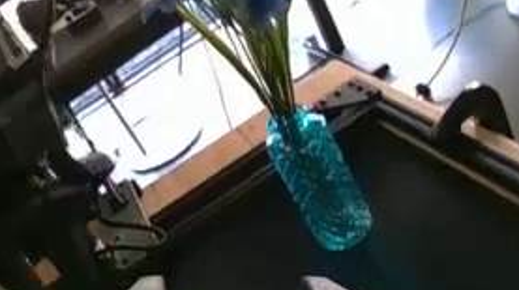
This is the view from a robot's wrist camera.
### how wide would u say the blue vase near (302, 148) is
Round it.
5 centimetres

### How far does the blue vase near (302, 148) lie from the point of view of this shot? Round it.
50 centimetres

